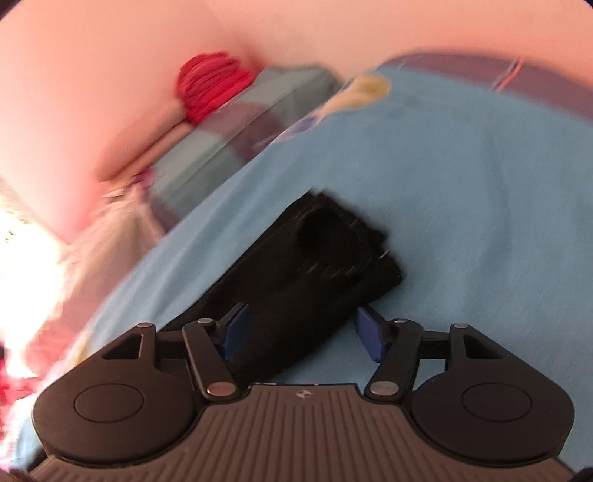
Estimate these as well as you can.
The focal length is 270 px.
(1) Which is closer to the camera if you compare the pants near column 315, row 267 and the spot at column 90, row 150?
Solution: The pants near column 315, row 267
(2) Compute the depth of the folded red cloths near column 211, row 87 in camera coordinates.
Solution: 102.1 centimetres
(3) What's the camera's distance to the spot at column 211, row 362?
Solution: 6.8 centimetres
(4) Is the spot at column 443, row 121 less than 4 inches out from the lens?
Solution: No
